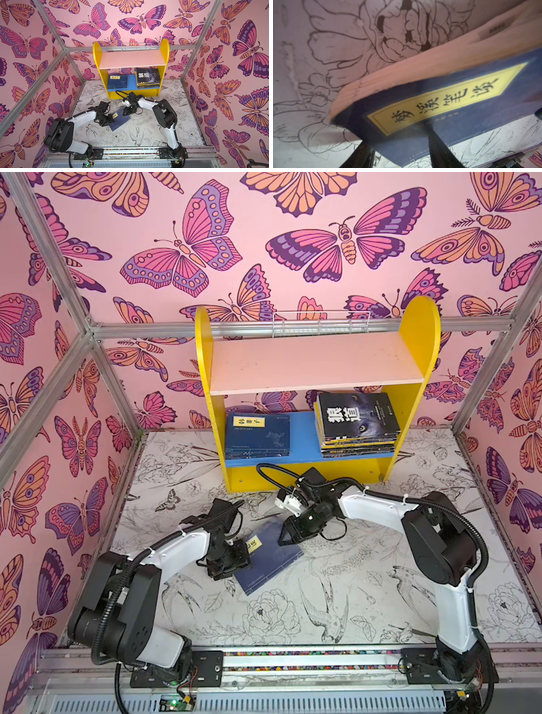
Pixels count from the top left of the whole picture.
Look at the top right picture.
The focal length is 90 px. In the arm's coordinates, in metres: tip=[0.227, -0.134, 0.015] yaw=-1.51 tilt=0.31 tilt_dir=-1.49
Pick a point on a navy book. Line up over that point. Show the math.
Navy book: at (462, 116)
Spot straight below the gripper: (401, 136)
Gap right in the image ≈ 0.050 m
Gap up in the image ≈ 0.027 m
Image right, in the arm's axes = (cos(yaw), sin(yaw)) = (cos(-1.51), sin(-1.51)) = (0.061, -0.998)
Image up, in the arm's axes = (-sin(yaw), cos(yaw)) = (0.998, 0.061)
Move = gap right × image right + gap up × image up = 0.050 × (0.061, -0.998) + 0.027 × (0.998, 0.061) = (0.030, -0.048) m
Target = tip + move = (0.227, -0.134) + (0.030, -0.048) = (0.257, -0.182) m
Distance to move = √(0.030² + (-0.048)²) = 0.057 m
Lined up to begin with (within 0.02 m)? 0.057 ≥ 0.02, so no
